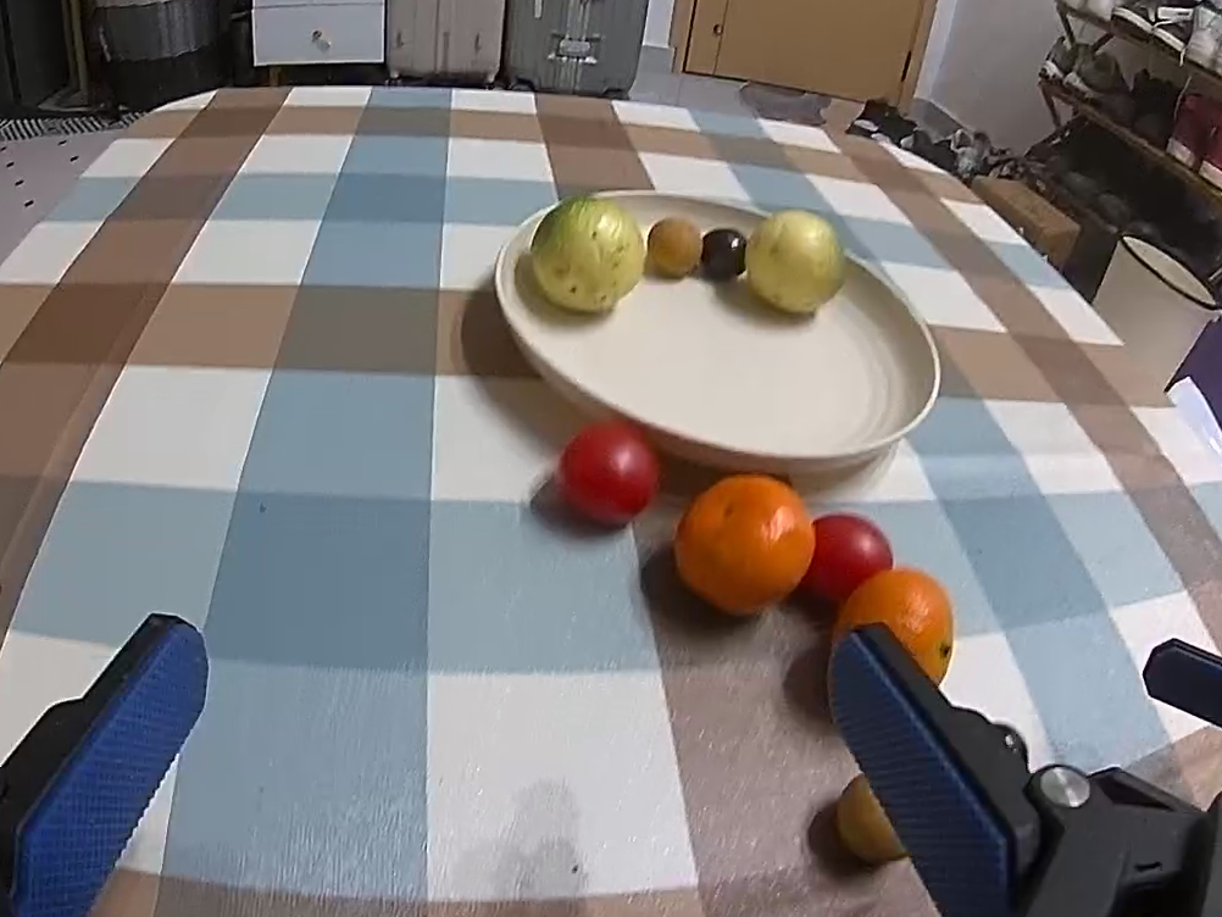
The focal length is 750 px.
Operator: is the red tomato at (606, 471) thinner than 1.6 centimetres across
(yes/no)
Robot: No.
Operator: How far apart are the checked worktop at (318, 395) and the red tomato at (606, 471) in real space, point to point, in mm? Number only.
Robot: 116
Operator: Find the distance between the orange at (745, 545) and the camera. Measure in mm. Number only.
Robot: 199
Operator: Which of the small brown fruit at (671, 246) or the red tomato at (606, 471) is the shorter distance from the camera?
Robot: red tomato
